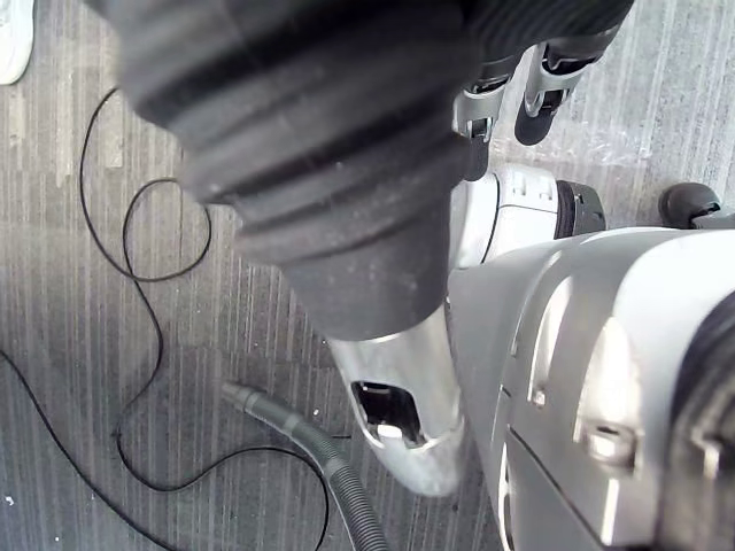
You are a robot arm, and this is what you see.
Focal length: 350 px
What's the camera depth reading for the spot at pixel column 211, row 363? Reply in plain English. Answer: I'd say 688 mm.
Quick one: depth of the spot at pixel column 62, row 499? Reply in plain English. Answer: Close to 771 mm.
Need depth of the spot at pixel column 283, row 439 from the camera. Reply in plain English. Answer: Estimated at 692 mm.
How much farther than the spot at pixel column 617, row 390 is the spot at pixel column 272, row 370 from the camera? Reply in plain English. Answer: Depth difference is 601 mm.
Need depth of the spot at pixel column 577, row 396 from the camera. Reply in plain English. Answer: I'd say 81 mm.
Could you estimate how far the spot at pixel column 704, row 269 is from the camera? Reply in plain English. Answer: It's 74 mm away.
